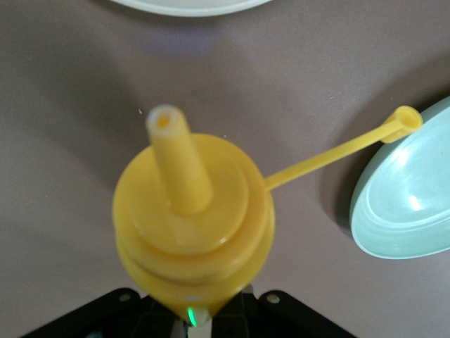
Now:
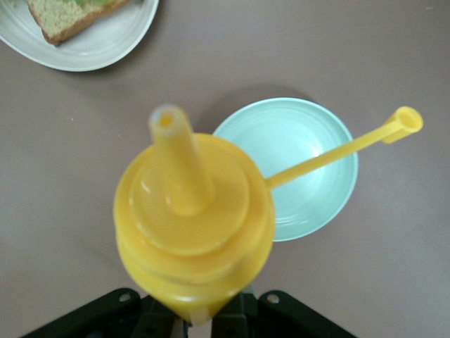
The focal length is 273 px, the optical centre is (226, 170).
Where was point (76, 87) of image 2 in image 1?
[156, 52]
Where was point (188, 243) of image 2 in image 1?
moved
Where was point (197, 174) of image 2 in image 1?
moved
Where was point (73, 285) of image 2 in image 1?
hidden
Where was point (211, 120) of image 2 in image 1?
[382, 107]
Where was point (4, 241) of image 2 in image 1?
[19, 296]
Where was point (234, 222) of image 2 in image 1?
moved
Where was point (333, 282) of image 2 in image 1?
[435, 277]
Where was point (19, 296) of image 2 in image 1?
out of view
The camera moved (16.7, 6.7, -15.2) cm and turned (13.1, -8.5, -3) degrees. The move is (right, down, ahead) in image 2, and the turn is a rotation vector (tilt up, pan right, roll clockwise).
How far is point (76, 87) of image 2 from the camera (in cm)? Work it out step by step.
Match in image 1: (156, 52)
Lens distortion: small
Without the rotation = (156, 52) rotated by (-13.1, 8.5, 3) degrees = (205, 120)
Shift in x = 205 - 76 = 129 px
Pixels from centre = 205 - 226 = -21 px
Depth = (focal length · move right - pixels from centre · move ahead) / shift = (273 · 16.7 - (-21) · (-15.2)) / 129 = (4559.1 - 319.2) / 129 = 4239.9 / 129 = 32.9 cm
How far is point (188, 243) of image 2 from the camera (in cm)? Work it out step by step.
Match in image 1: it moved, so can't triangulate
Depth ≈ 7.5 cm
